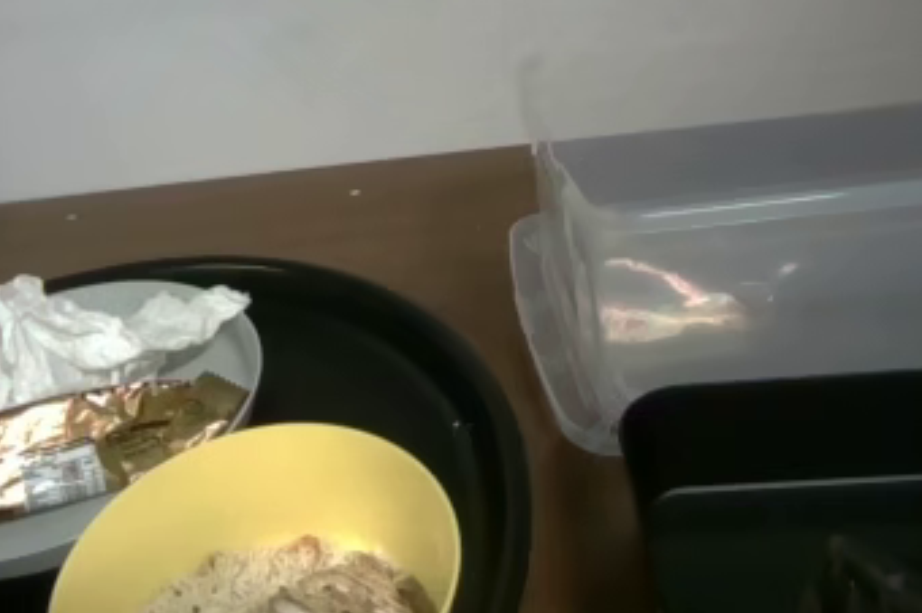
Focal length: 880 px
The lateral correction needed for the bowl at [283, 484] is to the left.
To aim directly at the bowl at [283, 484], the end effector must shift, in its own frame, down.
